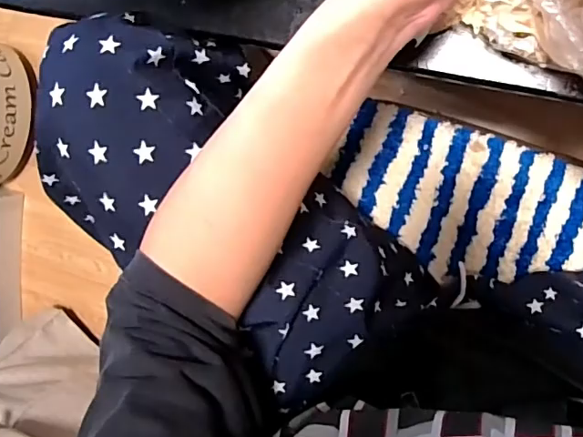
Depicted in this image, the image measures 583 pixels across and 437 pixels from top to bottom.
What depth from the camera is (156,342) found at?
0.295 meters

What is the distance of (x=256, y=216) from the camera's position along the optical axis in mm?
293

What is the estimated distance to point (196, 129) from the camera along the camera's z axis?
34.1 centimetres

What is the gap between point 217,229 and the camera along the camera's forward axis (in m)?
0.293

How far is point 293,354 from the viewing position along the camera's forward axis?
0.398 meters

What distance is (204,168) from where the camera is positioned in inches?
11.33

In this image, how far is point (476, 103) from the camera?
2.404 ft

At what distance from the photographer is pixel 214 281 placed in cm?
30.7
